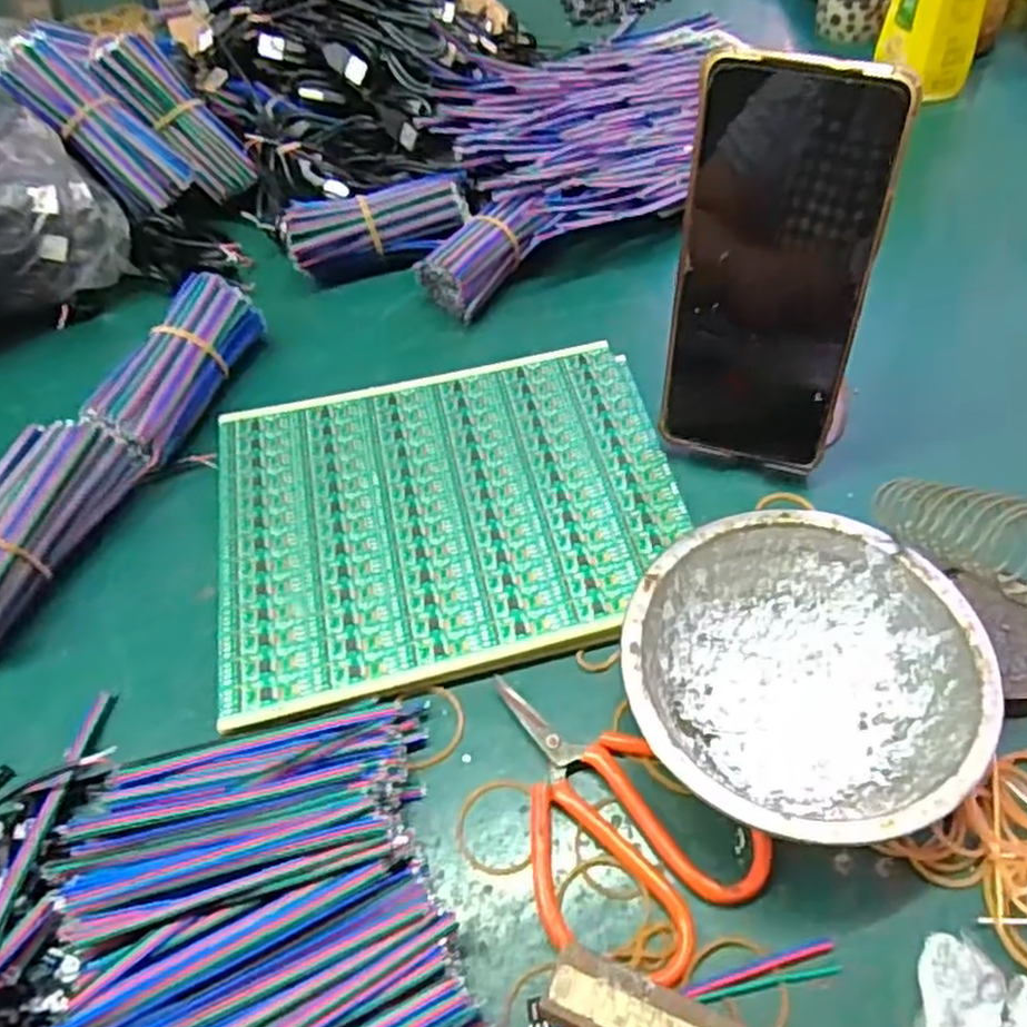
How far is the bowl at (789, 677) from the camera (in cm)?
29.7
